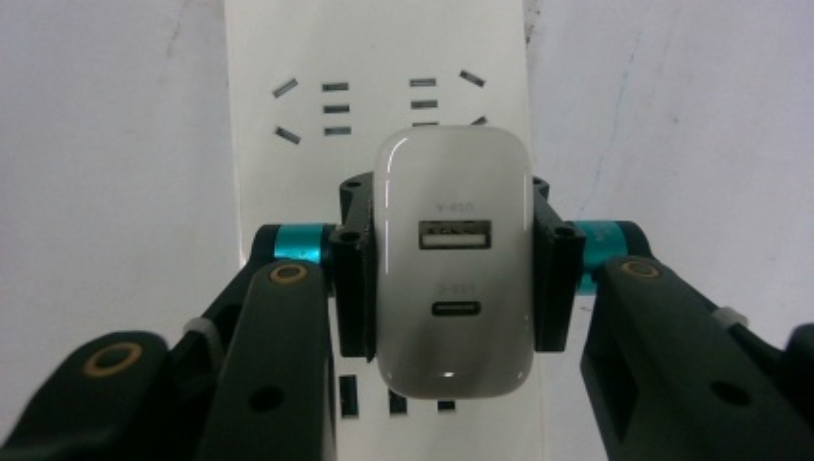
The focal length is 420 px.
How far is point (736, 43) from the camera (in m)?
0.152
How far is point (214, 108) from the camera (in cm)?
14.8
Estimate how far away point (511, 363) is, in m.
0.088
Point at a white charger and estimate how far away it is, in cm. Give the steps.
Pixel: (454, 200)
Edges: (454, 127), (454, 398)
Size in the image = 398 - 127 = 271 px
Real size: about 5.8 cm
Depth = focal length * real size / size in the image = 420 * 5.8 / 271 = 9.0 cm
